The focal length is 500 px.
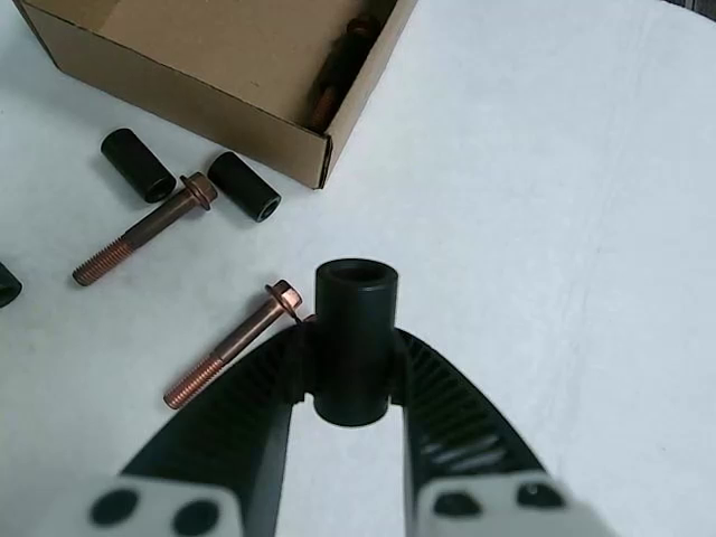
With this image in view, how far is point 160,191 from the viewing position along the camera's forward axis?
0.242 m

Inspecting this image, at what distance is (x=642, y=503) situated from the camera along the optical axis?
247 millimetres

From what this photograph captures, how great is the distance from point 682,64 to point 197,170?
0.307 m

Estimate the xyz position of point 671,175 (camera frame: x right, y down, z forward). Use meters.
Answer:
(0.180, -0.055, 0.299)

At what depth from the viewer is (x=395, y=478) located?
232 millimetres

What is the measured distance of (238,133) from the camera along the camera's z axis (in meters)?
0.240

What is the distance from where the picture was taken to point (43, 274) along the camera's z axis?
0.229 m

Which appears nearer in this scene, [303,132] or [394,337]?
[394,337]

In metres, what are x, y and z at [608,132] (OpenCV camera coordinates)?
(0.142, -0.081, 0.300)

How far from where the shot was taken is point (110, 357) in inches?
8.88

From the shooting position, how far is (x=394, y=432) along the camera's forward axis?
237mm

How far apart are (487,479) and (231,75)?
0.250 metres

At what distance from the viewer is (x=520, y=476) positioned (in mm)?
83

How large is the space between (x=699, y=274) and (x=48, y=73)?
0.363 metres

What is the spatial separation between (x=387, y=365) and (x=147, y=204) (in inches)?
6.69

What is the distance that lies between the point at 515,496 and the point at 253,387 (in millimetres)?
57

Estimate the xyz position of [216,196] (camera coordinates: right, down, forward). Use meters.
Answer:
(-0.073, -0.035, 0.244)

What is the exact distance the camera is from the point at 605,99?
0.306 metres

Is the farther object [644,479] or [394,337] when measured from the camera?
[644,479]
